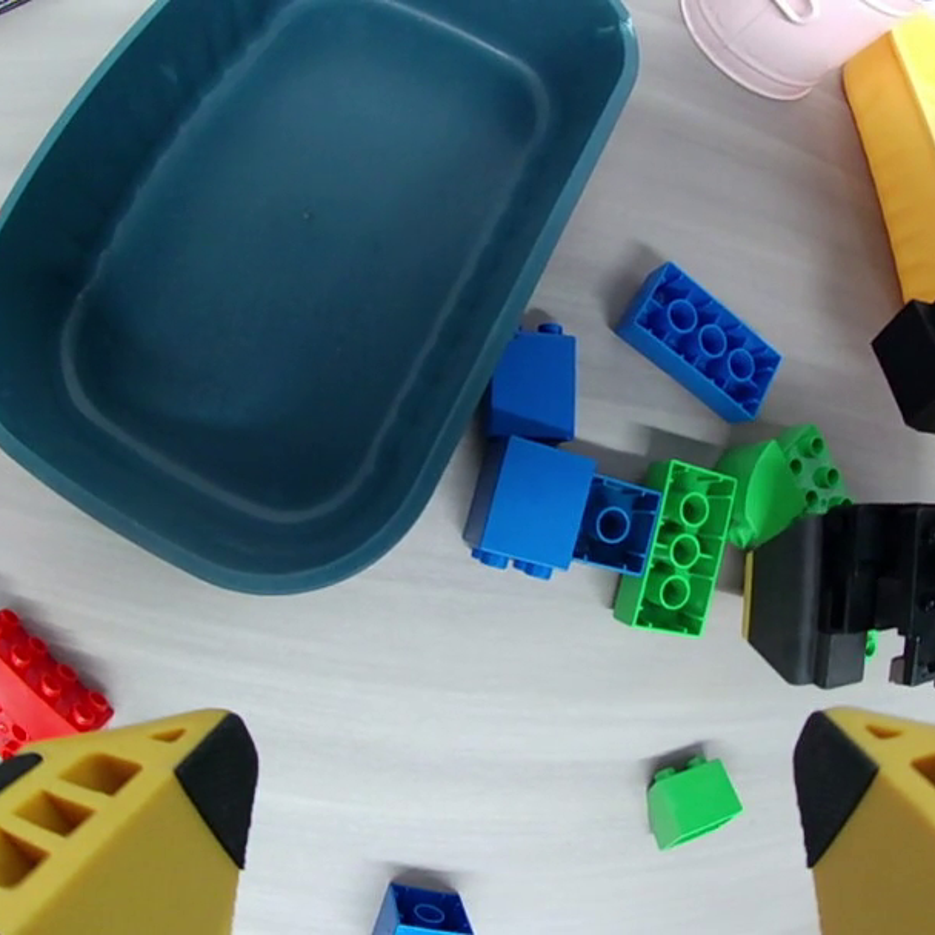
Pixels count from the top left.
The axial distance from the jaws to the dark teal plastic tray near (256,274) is 16.9cm.
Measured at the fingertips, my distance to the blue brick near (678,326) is 19.9cm.
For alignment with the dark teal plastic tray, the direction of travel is left.
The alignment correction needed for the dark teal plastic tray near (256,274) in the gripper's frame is 9.3cm to the left and 4.2cm up.
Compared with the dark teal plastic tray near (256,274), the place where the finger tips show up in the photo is lower.
